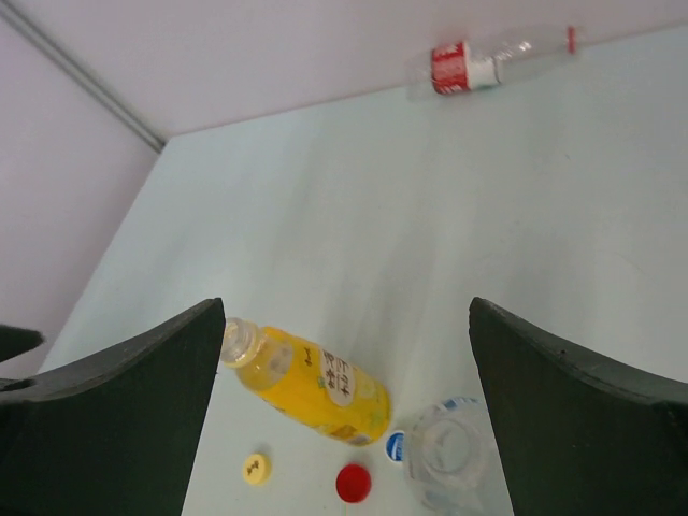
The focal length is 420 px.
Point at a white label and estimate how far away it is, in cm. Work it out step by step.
Location: (338, 371)
Endpoints: (334, 356), (343, 407)
Apparent size = sqrt((343 - 334)^2 + (407 - 356)^2) = 52 px
True size ≈ 4.1 cm
Distance = focal length * true size / apparent size = 420 * 4.1 / 52 = 33.1 cm
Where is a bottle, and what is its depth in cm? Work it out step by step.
Location: (309, 384)
Endpoints: (285, 414), (320, 348)
Apparent size = sqrt((320 - 285)^2 + (414 - 348)^2) = 75 px
True size ≈ 5.4 cm
Distance = focal length * true size / apparent size = 420 * 5.4 / 75 = 30.2 cm
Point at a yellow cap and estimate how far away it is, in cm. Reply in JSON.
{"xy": [256, 467], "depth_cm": 43.9}
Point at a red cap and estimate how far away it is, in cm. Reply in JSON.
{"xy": [355, 483], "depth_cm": 38.6}
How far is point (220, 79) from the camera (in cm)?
74.3
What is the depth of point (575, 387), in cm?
7.9
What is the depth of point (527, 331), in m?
0.109
